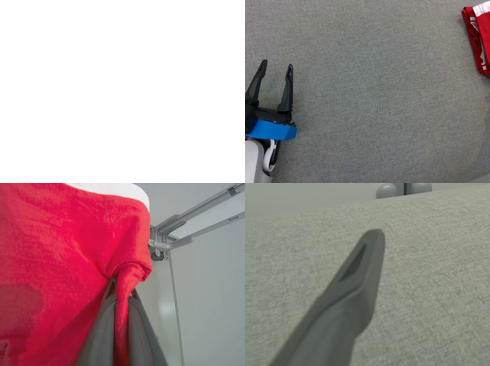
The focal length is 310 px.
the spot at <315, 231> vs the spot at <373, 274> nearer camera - The spot at <373, 274>.
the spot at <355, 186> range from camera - 54.9 centimetres.
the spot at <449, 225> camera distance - 22.4 centimetres.
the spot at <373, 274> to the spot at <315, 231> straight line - 15.3 centimetres.
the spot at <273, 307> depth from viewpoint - 17.6 centimetres.
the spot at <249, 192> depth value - 52.1 centimetres.
